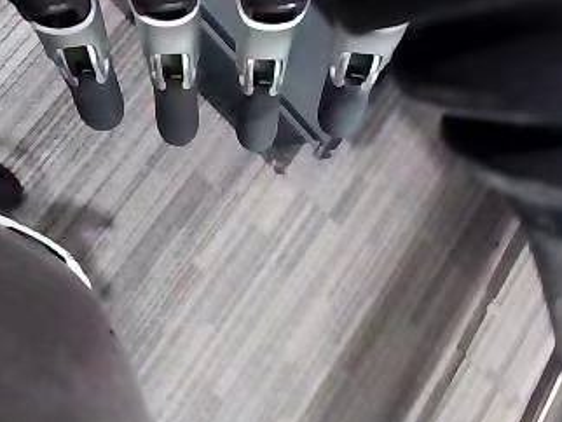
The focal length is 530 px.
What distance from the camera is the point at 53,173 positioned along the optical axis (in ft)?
1.866

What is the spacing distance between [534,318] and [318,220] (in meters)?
0.499

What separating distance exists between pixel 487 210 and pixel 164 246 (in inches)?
22.28

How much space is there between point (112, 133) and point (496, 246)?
0.664 metres

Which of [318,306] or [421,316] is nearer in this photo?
[318,306]

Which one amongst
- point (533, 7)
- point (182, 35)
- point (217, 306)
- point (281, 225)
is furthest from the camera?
point (281, 225)

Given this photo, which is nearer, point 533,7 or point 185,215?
point 533,7

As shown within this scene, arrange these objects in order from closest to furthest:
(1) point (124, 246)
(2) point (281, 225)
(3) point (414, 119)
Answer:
1. (1) point (124, 246)
2. (2) point (281, 225)
3. (3) point (414, 119)

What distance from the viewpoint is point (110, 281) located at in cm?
59.9

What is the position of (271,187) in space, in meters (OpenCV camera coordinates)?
(-0.014, -0.030, 0.713)

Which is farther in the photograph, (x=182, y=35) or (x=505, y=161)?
(x=182, y=35)

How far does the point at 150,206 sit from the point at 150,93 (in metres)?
0.132

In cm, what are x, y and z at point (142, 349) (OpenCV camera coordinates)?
(-16.8, 16.7, 61.7)

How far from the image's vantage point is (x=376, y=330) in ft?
2.632

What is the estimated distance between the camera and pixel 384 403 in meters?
0.809

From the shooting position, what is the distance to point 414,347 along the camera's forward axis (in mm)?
840

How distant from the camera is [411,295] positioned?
2.744 feet

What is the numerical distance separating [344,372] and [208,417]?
21.9 centimetres

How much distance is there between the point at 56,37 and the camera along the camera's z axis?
4.67 inches

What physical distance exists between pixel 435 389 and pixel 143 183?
0.576m

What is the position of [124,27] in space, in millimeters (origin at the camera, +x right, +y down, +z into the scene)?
(-178, -207, 615)

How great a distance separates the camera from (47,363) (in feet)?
0.397

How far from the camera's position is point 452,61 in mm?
72
